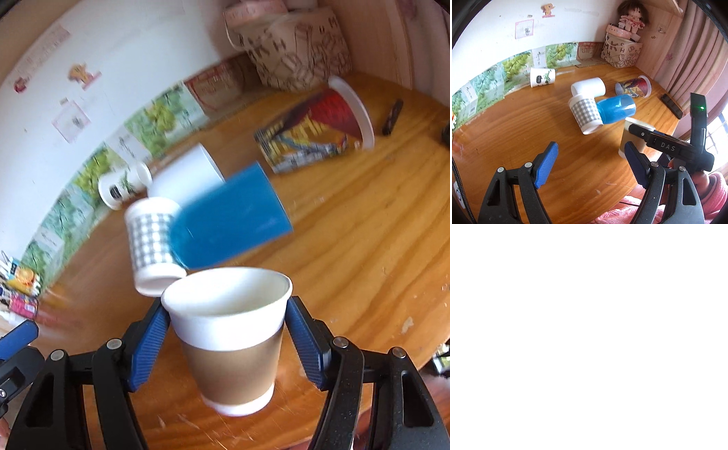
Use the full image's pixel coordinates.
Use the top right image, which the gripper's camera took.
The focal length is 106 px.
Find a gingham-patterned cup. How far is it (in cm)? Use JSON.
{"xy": [586, 114], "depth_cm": 22.7}
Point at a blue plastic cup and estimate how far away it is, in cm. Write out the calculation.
Location: (616, 109)
Endpoints: (613, 96), (620, 120)
Apparent size = sqrt((620 - 613)**2 + (120 - 96)**2) = 25 px
True size ~ 6.4 cm
Depth = focal length * true size / apparent size = 106 * 6.4 / 25 = 27.1 cm
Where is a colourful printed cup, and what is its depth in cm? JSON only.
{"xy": [634, 87], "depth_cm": 31.7}
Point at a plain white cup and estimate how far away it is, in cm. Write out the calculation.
Location: (588, 87)
Endpoints: (571, 92), (605, 85)
Apparent size = sqrt((605 - 571)**2 + (92 - 85)**2) = 35 px
True size ~ 10.0 cm
Depth = focal length * true size / apparent size = 106 * 10.0 / 35 = 30.3 cm
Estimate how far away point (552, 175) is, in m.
0.189
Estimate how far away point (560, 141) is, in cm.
23.8
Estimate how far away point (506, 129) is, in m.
0.222
